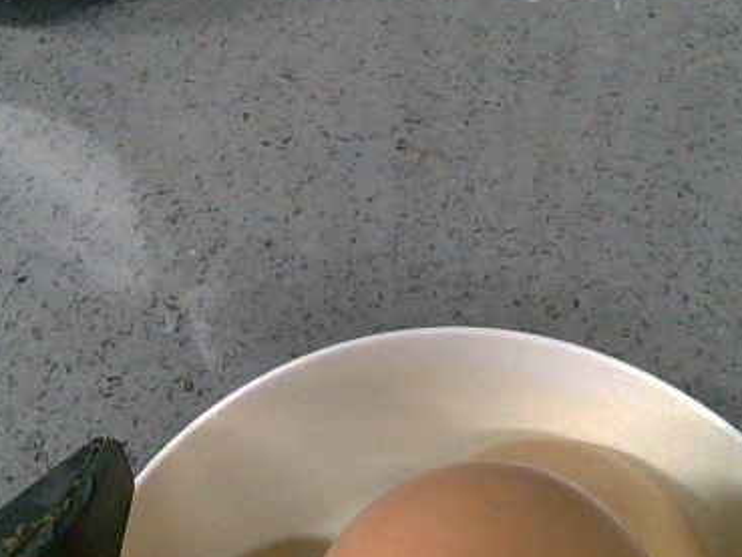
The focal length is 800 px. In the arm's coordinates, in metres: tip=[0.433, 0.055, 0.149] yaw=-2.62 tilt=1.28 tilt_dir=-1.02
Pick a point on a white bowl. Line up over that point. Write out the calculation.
White bowl: pixel (272, 471)
Going straight down, the gripper lands at: (437, 464)
Error right in the image ≈ -0.028 m
Error up in the image ≈ 0.018 m
Image right, in the arm's axes = (cos(yaw), sin(yaw)) = (cos(-2.62), sin(-2.62)) = (-0.867, -0.498)
Image up, in the arm's axes = (-sin(yaw), cos(yaw)) = (0.498, -0.867)
Move = error right * image right + error up * image up = -0.028 * (-0.867, -0.498) + 0.018 * (0.498, -0.867) = (0.033, -0.002) m
Goal = tip + move = (0.433, 0.055) + (0.033, -0.002) = (0.466, 0.053) m
Distance to move = sqrt(0.033^2 + (-0.002)^2) = 0.033 m
Lined up to begin with (within 0.02 m)? 0.033 >= 0.02, so no
